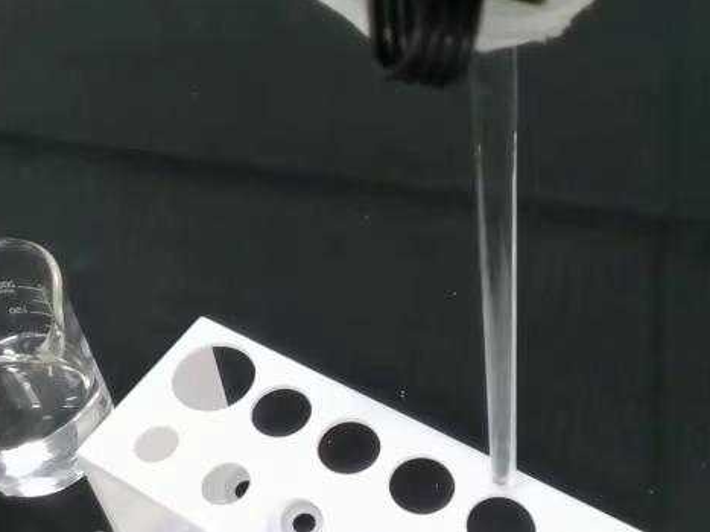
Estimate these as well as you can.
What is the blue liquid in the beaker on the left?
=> The liquid isn't blue; it's clear.
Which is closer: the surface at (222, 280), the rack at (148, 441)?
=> The rack at (148, 441).
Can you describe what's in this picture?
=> A clear glass rod or tube hangs down over a white rack with round holes, with a glass beaker of clear liquid to the left, all against a dark surface.
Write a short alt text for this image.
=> Lab glassware and a white holed rack on a dark surface.
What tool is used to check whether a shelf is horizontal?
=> A spirit level.
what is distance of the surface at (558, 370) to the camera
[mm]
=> 448 millimetres.
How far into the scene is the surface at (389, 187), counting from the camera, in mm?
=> 540 millimetres.
